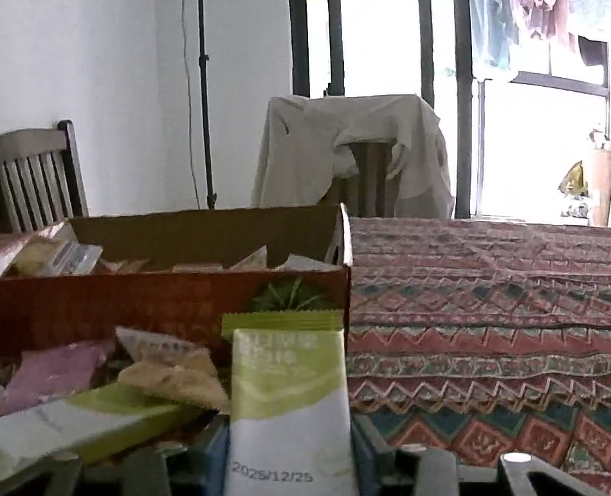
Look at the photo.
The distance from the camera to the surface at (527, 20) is 2808 millimeters.
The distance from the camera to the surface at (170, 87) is 2013 millimeters.
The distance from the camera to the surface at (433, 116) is 1226 millimeters.
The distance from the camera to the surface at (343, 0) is 1974 millimeters.
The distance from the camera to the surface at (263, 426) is 118 millimeters.
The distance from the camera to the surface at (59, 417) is 206 millimeters.
